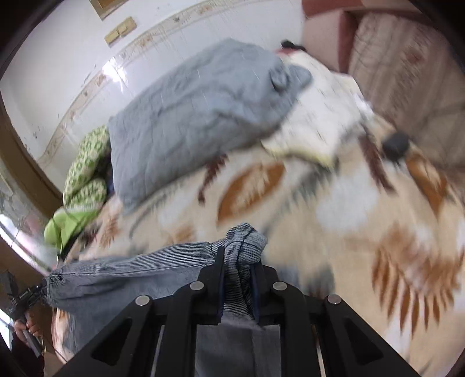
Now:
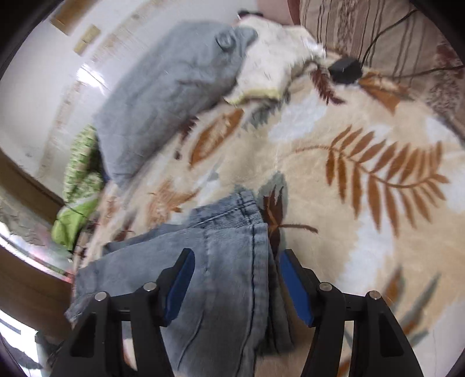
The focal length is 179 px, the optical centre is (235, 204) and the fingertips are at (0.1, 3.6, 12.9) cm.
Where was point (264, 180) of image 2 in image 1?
[310, 269]
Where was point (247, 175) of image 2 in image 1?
[292, 260]
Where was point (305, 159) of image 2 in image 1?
[354, 253]
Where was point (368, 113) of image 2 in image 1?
[415, 210]
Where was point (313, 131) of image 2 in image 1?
[364, 222]
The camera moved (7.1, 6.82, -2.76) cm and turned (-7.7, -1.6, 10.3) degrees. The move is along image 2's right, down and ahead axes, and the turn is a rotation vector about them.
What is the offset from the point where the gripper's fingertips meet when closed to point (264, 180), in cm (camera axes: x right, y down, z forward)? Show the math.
In image 1: (310, 269)
Lens distortion: too large to triangulate
Depth ≈ 22.9 cm
Right of the camera = (x − centre x) × depth ÷ focal length = (264 − 235) × 22.9 ÷ 179 = 3.7 cm
Down from the camera = (y − centre y) × depth ÷ focal length = (180 − 204) × 22.9 ÷ 179 = -3.1 cm
From the fingertips = (right, down, depth) − fingertips = (3.7, -3.1, 22.9) − (0.1, 3.6, 12.9) = (3.6, -6.7, 10.0) cm
Between the fingers? no
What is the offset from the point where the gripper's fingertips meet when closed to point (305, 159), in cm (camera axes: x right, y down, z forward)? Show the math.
In image 1: (354, 253)
Lens distortion: too large to triangulate
Depth ≈ 20.8 cm
Right of the camera ≈ 8.8 cm
Down from the camera ≈ -5.7 cm
From the fingertips = (right, down, depth) − fingertips = (8.8, -5.7, 20.8) − (0.1, 3.6, 12.9) = (8.7, -9.3, 7.9) cm
Between the fingers? no
